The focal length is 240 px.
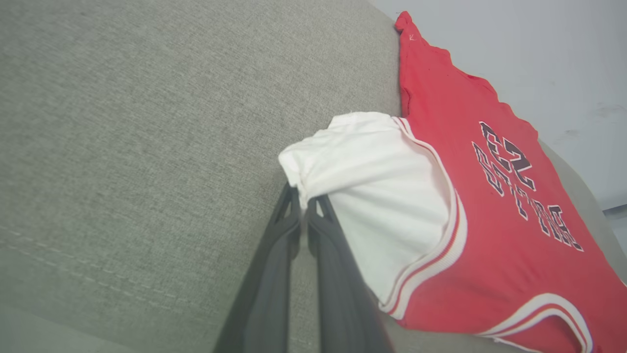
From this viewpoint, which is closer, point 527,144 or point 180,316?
point 180,316

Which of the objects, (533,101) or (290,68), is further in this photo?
(533,101)

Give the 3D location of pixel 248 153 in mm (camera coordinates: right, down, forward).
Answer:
(-42, -10, 158)

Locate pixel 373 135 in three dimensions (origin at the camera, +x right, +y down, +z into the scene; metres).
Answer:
(0.042, -0.023, 0.162)

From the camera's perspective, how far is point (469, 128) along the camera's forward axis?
0.28 metres

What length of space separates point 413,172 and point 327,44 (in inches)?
6.51

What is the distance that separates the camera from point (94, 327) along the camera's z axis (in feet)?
0.33

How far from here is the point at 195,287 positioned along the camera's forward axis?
0.12 m

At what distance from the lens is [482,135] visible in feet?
0.97

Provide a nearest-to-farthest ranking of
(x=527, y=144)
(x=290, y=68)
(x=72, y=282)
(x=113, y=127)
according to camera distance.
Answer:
(x=72, y=282), (x=113, y=127), (x=290, y=68), (x=527, y=144)

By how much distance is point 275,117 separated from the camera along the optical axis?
0.17 m

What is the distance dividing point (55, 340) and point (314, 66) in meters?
0.23

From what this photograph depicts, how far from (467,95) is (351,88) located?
0.22 meters

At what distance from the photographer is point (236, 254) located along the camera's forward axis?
0.14m

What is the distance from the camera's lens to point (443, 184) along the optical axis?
151mm

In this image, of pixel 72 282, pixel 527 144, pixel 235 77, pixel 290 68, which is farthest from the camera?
pixel 527 144

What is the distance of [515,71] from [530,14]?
0.14 metres

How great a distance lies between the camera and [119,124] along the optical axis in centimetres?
13.3

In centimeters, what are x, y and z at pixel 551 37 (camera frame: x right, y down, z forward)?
(56.7, -31.0, 52.6)

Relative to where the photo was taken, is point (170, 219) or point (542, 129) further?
point (542, 129)

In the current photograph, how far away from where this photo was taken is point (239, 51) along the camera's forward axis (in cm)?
18.7

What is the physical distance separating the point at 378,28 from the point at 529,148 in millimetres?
288

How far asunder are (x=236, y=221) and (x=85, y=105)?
107mm
